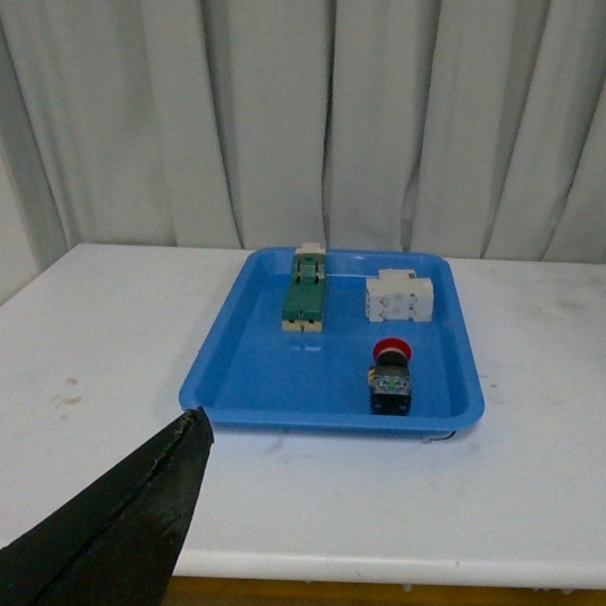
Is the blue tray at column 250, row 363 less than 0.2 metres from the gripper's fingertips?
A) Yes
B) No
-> B
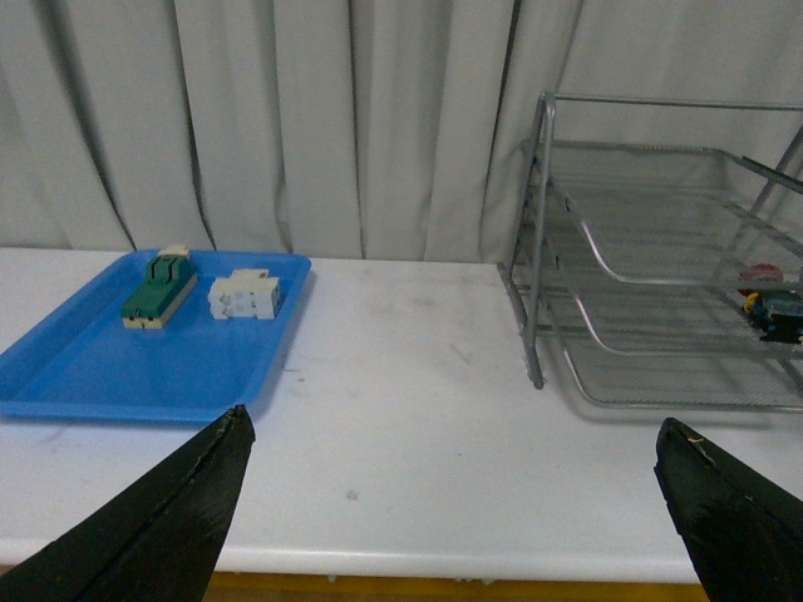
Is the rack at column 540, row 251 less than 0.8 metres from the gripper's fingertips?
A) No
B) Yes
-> B
